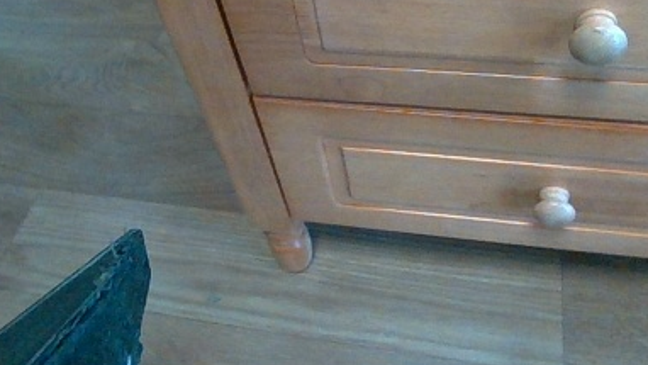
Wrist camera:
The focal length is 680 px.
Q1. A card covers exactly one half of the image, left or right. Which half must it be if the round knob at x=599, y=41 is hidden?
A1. right

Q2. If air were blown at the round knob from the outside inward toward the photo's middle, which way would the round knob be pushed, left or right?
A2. left

